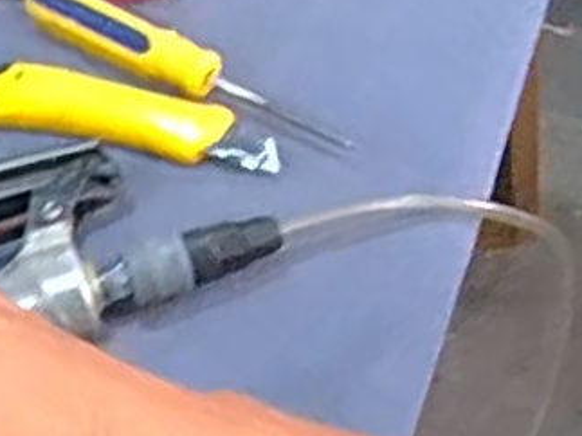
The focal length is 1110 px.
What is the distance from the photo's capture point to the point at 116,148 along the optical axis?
1.822ft

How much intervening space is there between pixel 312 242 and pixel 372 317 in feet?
0.15

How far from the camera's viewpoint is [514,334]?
131.0cm

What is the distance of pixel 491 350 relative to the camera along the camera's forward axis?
4.296 feet

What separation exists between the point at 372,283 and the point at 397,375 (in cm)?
4.5

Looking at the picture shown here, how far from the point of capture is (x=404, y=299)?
1.737ft

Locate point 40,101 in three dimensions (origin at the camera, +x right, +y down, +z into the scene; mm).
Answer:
(-125, -59, 573)

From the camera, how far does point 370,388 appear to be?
0.52m

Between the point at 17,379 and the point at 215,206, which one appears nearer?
the point at 17,379

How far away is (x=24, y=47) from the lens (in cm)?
61.9

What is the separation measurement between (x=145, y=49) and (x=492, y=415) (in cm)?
83.7

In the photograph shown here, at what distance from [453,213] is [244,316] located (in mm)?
116

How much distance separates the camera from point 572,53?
1.68m

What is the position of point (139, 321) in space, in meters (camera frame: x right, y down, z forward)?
(-0.066, 0.045, 0.497)

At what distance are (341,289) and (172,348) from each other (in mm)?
82

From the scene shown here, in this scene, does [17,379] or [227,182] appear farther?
[227,182]

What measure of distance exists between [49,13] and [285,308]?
216 mm

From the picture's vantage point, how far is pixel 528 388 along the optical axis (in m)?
1.29

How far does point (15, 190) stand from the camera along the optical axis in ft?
1.75

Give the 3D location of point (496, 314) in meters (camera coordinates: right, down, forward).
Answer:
(0.248, 0.116, 1.323)
